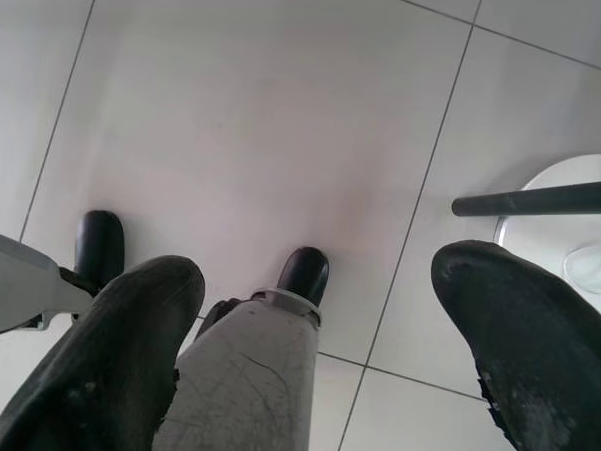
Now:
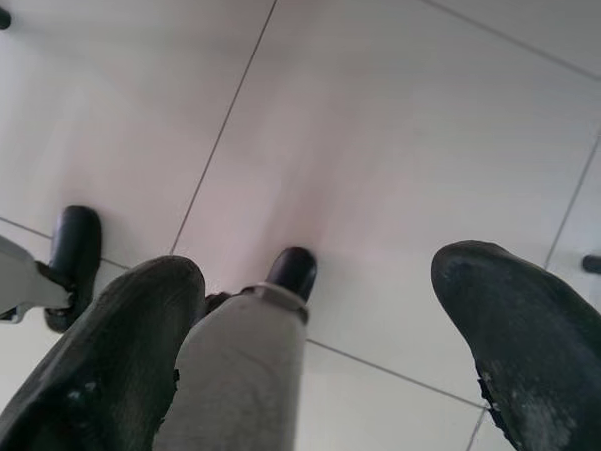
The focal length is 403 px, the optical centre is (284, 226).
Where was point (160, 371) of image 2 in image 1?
on the gripper
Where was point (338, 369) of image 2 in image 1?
hidden
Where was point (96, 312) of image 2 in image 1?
on the gripper
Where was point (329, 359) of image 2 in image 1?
hidden
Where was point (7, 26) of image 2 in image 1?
out of view
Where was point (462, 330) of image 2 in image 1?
on the gripper
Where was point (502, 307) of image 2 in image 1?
on the gripper
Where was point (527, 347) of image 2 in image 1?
on the gripper
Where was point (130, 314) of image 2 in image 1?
on the gripper
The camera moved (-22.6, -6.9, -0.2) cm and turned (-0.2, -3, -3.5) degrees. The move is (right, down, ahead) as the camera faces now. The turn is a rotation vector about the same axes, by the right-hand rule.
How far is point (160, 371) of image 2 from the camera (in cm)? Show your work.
Same point in image 1: it moves with the camera, so can't triangulate
Depth ≈ 7.7 cm
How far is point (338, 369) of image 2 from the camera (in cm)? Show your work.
Same point in image 1: hidden, so can't triangulate
Depth ≈ 62.9 cm
